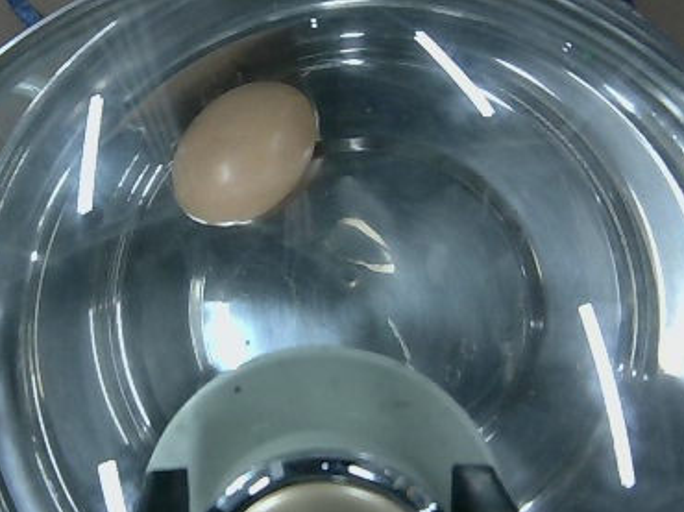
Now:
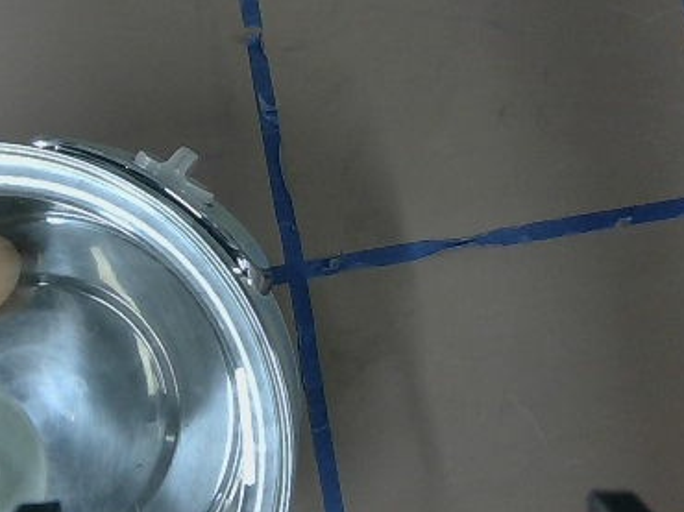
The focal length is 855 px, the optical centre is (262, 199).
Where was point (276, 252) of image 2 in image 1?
hidden
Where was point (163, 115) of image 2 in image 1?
out of view
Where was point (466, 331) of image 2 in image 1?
out of view
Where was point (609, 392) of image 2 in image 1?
out of view
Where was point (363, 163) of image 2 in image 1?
out of view
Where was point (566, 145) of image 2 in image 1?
out of view
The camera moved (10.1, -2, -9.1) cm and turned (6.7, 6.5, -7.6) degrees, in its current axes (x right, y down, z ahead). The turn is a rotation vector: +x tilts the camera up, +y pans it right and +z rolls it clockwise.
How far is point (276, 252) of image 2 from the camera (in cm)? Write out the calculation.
Same point in image 1: hidden, so can't triangulate
Depth by eye ≈ 45.4 cm
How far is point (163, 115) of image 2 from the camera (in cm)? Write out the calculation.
Same point in image 1: out of view, so can't triangulate
Depth by eye ≈ 45.9 cm
